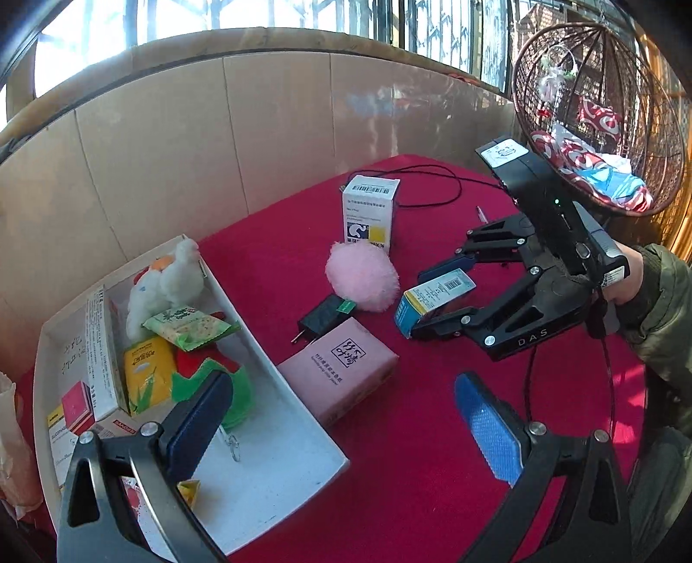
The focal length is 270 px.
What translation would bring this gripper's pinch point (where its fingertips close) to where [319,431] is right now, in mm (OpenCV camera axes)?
(-13, 43, 6)

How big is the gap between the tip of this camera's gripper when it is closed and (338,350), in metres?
0.053

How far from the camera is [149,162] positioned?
228 millimetres

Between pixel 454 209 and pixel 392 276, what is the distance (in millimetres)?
241

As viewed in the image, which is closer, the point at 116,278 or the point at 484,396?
the point at 484,396

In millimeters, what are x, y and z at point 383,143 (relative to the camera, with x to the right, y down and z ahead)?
(94, -343, 539)

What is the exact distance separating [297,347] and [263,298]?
0.070 metres

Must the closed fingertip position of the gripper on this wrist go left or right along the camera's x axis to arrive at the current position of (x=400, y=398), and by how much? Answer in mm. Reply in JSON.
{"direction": "right", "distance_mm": 43}

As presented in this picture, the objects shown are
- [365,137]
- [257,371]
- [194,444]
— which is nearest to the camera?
[194,444]

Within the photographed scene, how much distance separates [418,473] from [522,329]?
0.375ft

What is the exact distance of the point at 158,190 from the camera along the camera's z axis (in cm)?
25.6

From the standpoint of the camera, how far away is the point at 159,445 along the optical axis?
0.183 feet

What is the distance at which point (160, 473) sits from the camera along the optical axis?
44mm

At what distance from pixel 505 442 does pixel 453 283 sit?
15.9cm

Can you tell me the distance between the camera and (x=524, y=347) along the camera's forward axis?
0.136 metres

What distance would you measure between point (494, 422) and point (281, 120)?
430 mm

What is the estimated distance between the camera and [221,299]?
0.219 meters

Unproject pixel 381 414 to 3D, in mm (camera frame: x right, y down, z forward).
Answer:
(28, 87, 176)

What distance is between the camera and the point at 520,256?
170 millimetres

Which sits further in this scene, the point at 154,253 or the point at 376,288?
the point at 154,253

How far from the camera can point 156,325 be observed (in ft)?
0.584

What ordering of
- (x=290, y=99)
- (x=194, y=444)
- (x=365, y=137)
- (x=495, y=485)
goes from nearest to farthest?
(x=194, y=444), (x=495, y=485), (x=290, y=99), (x=365, y=137)

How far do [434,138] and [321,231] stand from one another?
62.9 centimetres

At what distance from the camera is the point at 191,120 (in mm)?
240

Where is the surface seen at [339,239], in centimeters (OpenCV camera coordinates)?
(-0.4, -6.7, 32.7)

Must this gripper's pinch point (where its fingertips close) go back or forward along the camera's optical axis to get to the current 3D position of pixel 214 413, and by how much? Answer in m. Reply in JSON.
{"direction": "back", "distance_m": 0.046}
